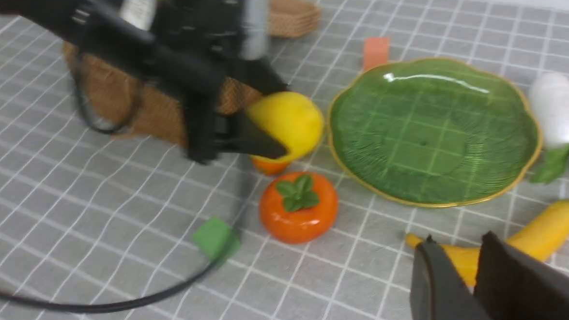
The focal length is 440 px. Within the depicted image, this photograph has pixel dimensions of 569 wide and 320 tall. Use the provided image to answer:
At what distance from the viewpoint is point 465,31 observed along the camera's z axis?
0.706 meters

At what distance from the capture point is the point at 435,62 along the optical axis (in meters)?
0.608

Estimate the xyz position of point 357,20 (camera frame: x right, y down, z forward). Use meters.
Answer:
(0.127, -0.242, 0.768)

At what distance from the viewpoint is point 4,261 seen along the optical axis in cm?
53.2

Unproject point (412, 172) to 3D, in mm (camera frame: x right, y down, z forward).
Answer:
(158, 16, 540)

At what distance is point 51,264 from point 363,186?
0.377 metres

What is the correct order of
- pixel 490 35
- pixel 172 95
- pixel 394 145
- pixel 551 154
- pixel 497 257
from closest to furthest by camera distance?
pixel 497 257 → pixel 172 95 → pixel 551 154 → pixel 394 145 → pixel 490 35

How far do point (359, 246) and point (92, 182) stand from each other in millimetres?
365

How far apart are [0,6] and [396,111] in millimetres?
476

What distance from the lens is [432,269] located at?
0.307 ft

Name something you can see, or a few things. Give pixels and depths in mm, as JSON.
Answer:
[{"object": "orange cube", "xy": [376, 51], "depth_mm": 646}, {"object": "banana", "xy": [540, 230], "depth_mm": 434}]

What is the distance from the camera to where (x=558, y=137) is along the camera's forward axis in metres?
0.489

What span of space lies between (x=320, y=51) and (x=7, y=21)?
676 mm

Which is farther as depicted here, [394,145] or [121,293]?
[394,145]

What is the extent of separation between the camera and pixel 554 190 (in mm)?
498

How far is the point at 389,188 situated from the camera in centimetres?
52.3

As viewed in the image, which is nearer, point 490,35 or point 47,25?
point 47,25

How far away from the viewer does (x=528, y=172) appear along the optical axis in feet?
1.698
